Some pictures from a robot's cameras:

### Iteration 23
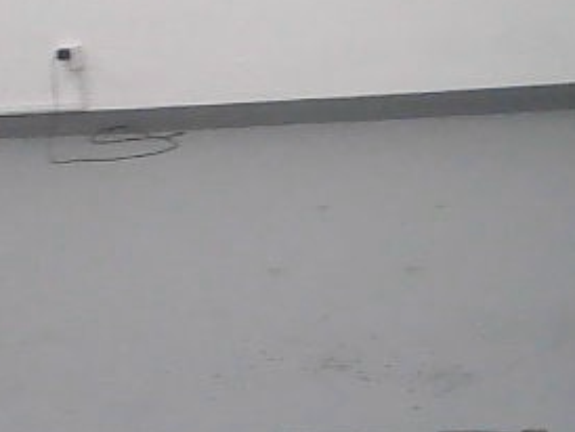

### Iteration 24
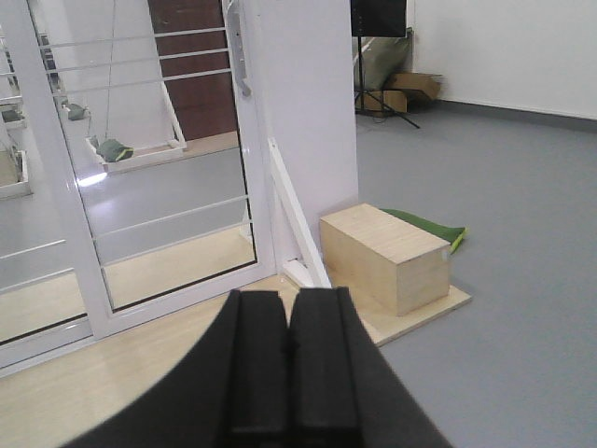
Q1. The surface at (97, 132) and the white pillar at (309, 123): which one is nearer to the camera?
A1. surface at (97, 132)

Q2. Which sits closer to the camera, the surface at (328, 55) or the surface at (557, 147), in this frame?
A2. surface at (328, 55)

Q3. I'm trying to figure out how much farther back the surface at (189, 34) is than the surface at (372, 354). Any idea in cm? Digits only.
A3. 143

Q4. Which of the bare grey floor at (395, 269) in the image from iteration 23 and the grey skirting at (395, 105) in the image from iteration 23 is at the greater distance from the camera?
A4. grey skirting

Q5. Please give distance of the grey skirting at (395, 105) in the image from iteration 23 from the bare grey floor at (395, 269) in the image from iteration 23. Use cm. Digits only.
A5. 133

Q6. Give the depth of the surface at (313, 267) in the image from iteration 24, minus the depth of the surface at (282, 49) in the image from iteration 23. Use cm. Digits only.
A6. -208

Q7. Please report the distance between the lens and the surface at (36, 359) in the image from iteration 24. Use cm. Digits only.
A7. 155

